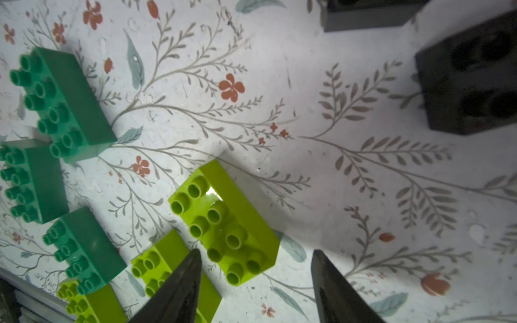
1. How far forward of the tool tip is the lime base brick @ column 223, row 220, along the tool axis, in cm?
1.3 cm.
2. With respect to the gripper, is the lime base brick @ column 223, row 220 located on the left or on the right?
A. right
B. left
B. left
